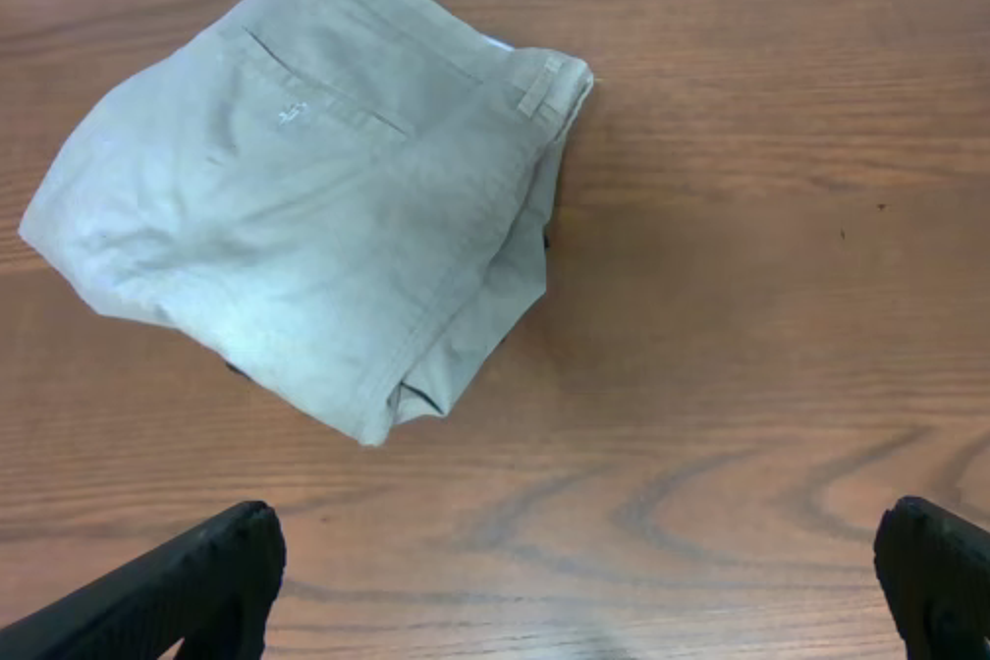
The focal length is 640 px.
On which side, left or right, of the fingers is the cloth at (x=291, y=207)?
Answer: left
What distance is the cloth at (x=291, y=207) from the camera at? Answer in millimeters. Just the number.
Answer: 341
